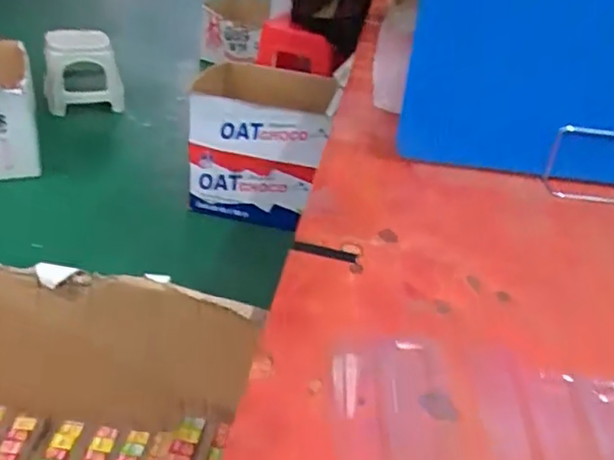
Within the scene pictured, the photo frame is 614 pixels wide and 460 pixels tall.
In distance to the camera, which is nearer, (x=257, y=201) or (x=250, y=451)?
(x=250, y=451)

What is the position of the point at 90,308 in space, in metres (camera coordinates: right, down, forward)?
(-0.247, 0.090, 0.677)

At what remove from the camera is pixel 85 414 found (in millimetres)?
735

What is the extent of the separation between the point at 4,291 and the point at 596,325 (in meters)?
0.634

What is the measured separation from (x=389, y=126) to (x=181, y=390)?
0.481 m

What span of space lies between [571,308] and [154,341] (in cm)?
44.9

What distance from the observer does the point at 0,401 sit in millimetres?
734

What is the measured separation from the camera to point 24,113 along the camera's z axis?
1904 millimetres

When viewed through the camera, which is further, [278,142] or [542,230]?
[278,142]

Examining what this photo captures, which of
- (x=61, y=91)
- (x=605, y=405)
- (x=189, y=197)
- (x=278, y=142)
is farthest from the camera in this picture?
(x=61, y=91)

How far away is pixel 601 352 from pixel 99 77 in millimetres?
2423

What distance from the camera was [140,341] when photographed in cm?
67.7

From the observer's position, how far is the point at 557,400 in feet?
1.433

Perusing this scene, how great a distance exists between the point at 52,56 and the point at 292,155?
3.961 ft

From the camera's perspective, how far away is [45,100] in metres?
2.532

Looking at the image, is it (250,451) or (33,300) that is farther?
(33,300)

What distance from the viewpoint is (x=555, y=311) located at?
0.543 metres

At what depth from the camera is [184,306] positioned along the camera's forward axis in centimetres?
63.3

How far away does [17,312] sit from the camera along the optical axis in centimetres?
69.2

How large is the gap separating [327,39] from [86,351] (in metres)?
2.317

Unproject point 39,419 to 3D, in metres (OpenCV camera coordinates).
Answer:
(-0.337, 0.239, 0.753)

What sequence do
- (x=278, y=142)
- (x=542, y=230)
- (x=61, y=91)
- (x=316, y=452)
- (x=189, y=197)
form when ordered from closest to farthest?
(x=316, y=452) < (x=542, y=230) < (x=278, y=142) < (x=189, y=197) < (x=61, y=91)

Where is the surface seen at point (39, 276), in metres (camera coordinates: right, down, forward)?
(-0.300, 0.052, 0.670)
